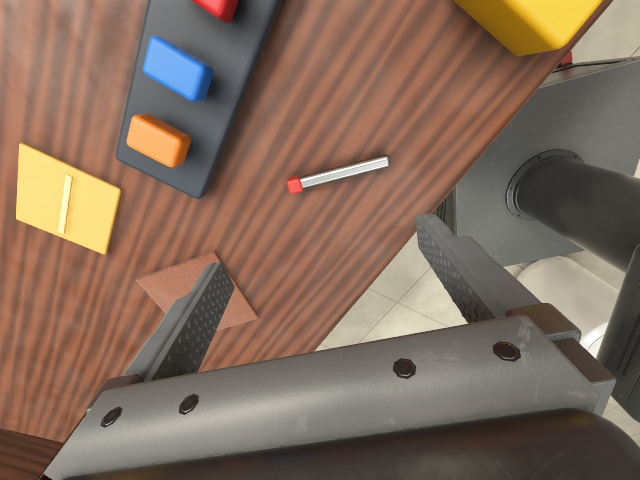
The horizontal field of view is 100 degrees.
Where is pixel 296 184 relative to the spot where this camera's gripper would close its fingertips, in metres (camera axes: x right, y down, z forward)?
(-0.022, -0.061, 0.103)

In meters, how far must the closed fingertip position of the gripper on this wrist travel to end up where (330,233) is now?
0.146

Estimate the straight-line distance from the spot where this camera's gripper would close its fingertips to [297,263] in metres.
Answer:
0.167

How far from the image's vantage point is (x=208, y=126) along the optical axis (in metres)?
0.226

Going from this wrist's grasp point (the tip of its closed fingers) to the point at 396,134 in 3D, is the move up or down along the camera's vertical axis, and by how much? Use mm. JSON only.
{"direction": "up", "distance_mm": 105}

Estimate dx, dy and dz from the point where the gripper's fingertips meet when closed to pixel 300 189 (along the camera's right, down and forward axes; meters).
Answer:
(-0.018, -0.057, 0.105)

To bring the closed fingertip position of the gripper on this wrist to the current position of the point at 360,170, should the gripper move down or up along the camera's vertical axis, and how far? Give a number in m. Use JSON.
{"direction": "up", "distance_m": 0.073}

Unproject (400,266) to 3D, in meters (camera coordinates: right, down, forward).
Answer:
(0.363, 0.120, 1.216)

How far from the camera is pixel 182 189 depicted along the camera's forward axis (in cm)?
25.3

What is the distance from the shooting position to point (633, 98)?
62.6cm

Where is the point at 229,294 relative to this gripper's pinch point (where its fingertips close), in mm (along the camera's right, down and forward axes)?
(-51, 23, 1)

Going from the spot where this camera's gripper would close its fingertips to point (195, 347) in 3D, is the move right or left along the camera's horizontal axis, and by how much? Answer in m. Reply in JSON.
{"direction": "left", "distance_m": 0.053}

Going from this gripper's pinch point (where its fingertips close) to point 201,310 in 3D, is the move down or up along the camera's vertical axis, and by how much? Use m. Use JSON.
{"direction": "down", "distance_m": 0.025}

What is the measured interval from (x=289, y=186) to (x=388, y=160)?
3.76 inches

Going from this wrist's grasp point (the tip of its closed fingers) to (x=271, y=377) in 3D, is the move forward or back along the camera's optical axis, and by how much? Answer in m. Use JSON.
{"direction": "back", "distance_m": 0.090}

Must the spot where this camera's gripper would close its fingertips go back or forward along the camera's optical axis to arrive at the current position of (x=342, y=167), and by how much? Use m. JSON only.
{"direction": "forward", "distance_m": 0.099}

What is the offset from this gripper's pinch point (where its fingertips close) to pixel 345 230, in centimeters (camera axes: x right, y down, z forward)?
(2.9, -1.9, 14.2)

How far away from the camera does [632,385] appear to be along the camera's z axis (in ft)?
1.146
